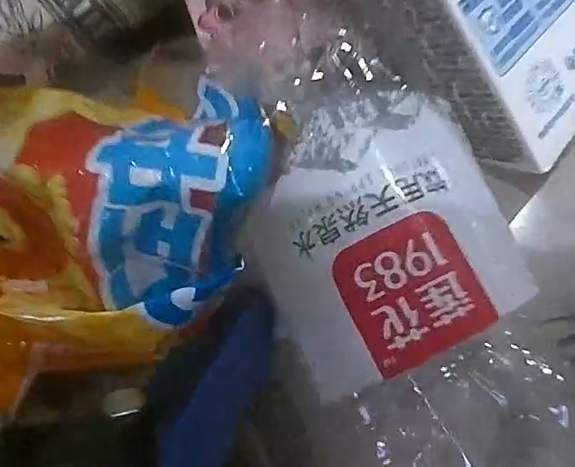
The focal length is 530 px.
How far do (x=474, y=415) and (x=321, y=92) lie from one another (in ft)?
0.321

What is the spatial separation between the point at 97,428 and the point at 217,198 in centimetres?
4.6

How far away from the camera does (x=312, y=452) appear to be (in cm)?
13.9

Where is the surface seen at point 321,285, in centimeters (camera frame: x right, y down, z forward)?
(0.6, 1.0, 9.8)

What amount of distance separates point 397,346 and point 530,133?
72 mm

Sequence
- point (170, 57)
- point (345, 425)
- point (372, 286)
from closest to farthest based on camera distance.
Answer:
point (372, 286) < point (345, 425) < point (170, 57)

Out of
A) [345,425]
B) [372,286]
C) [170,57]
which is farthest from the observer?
[170,57]

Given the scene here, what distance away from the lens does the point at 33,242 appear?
0.102 metres

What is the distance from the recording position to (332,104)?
10.0cm

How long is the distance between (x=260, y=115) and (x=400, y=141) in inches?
1.06

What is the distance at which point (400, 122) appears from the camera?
99 mm

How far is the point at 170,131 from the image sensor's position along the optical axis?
0.325 feet

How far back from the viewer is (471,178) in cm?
9.7

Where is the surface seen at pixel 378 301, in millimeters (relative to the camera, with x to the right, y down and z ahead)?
(16, 12, 92)

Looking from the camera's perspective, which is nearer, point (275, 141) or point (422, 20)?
point (275, 141)

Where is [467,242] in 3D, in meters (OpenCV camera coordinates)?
(0.032, 0.002, 0.090)

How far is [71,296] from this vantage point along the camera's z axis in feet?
0.349

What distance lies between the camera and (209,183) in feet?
0.306

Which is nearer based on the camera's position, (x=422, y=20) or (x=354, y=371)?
(x=354, y=371)

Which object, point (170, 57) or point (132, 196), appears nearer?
point (132, 196)

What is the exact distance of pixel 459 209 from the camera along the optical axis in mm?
92

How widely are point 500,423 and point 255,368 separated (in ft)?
0.248
